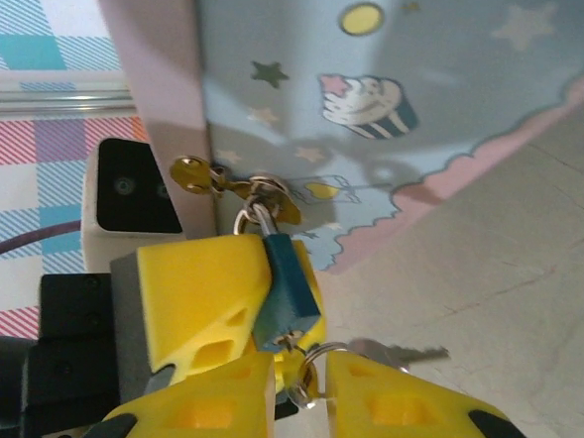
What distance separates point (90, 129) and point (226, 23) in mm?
818

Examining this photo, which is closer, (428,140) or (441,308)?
(428,140)

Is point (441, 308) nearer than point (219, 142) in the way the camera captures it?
No

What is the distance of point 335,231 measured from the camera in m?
0.127

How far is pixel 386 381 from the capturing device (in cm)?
7.4

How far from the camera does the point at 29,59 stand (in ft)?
2.125

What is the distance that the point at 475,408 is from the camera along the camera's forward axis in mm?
64

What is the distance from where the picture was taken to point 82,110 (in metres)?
0.760

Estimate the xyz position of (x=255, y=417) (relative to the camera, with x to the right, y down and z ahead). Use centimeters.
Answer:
(-0.6, 3.3, 6.3)

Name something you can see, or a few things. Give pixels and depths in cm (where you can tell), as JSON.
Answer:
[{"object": "key ring", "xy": [302, 367]}, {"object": "padlock", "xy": [284, 282], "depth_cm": 9.2}, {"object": "tin box", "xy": [425, 95]}]

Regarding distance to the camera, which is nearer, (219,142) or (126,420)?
(126,420)

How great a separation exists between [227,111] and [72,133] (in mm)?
804

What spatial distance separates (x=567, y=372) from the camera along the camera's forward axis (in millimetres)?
140

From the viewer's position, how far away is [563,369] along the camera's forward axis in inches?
5.54

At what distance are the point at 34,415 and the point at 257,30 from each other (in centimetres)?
13.5

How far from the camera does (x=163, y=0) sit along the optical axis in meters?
0.057

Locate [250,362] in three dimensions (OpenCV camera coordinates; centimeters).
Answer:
(-0.9, 3.1, 8.3)

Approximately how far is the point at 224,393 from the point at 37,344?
9.4 cm
